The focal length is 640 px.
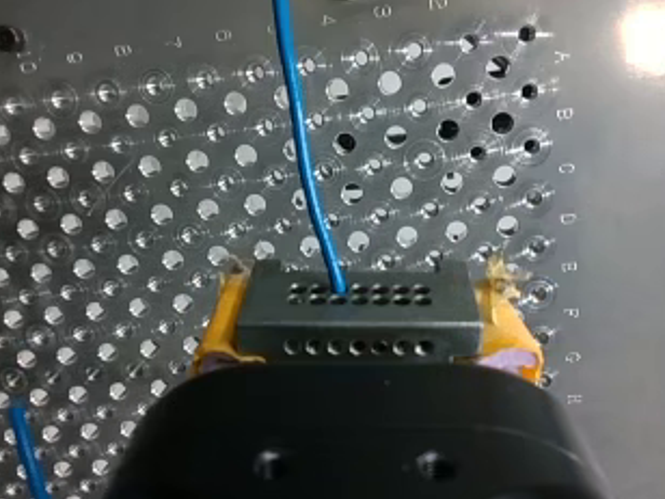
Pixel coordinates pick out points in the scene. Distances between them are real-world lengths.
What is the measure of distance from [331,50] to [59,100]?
0.111 m

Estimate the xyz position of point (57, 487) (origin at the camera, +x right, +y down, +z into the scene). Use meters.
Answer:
(-0.137, 0.119, 0.328)

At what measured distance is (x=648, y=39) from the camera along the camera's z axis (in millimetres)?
227

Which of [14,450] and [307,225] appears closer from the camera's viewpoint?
[307,225]

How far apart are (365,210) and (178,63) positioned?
0.092 meters

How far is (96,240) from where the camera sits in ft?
0.925

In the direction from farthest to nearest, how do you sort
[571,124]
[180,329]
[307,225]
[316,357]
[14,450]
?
[14,450], [180,329], [307,225], [571,124], [316,357]

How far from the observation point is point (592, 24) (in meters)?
0.228

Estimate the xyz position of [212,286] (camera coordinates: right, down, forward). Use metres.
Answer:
(-0.052, 0.016, 0.281)

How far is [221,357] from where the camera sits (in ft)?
0.383

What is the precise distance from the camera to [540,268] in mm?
258

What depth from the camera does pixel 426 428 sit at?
2.98 inches

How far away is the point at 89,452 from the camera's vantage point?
317 millimetres

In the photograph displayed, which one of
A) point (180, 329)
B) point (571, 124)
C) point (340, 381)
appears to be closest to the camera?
point (340, 381)

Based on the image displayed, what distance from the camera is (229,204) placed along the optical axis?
26.7cm

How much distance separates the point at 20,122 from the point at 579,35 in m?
0.219

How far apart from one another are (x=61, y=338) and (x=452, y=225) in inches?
7.18

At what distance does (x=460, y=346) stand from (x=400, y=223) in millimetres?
151

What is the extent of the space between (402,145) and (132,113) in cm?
10.7

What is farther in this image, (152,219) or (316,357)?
(152,219)

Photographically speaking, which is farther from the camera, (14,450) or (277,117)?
(14,450)

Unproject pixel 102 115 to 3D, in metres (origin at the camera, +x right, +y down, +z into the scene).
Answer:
(-0.091, -0.053, 0.263)

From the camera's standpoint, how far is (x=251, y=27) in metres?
0.244
